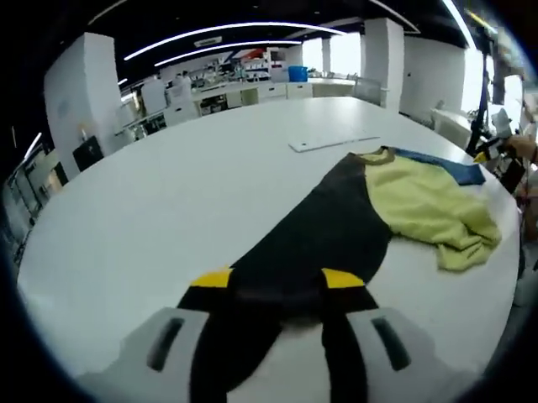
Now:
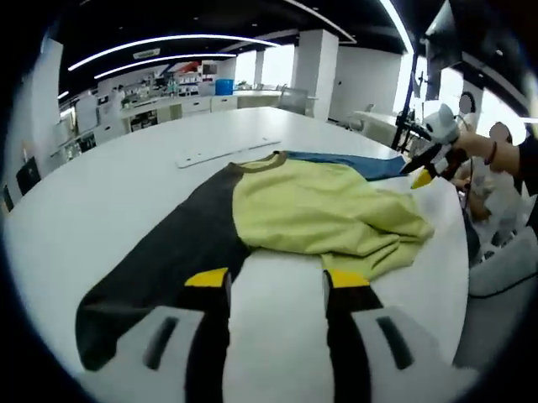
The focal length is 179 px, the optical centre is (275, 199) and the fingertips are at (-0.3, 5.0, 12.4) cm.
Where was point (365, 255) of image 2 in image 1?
[462, 249]
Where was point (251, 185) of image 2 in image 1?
[377, 176]
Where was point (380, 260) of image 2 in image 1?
[469, 255]
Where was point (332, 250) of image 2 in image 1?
[445, 242]
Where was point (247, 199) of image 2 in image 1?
[378, 189]
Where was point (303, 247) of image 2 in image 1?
[430, 236]
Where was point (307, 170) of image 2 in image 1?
[414, 167]
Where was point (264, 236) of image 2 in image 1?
[402, 223]
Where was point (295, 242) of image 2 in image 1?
[424, 231]
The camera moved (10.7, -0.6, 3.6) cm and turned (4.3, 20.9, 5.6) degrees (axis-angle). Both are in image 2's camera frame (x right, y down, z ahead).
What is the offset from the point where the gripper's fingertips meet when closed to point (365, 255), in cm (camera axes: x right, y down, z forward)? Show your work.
In image 1: (462, 249)
Lens distortion: too large to triangulate
Depth ≈ 19.3 cm
Right of the camera ≈ 11.1 cm
Down from the camera ≈ 6.9 cm
From the fingertips = (right, down, depth) - fingertips = (11.1, 6.9, 19.3) - (-0.3, 5.0, 12.4) = (11.4, 1.9, 6.9) cm
Would closing now pinch that exact spot? no
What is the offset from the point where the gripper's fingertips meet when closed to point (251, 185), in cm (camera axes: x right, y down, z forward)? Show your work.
In image 1: (377, 176)
Lens distortion: too large to triangulate
Depth ≈ 28.9 cm
Right of the camera ≈ -3.8 cm
Down from the camera ≈ -2.4 cm
From the fingertips = (right, down, depth) - fingertips = (-3.8, -2.4, 28.9) - (-0.3, 5.0, 12.4) = (-3.5, -7.4, 16.5) cm
Would closing now pinch that exact spot? no
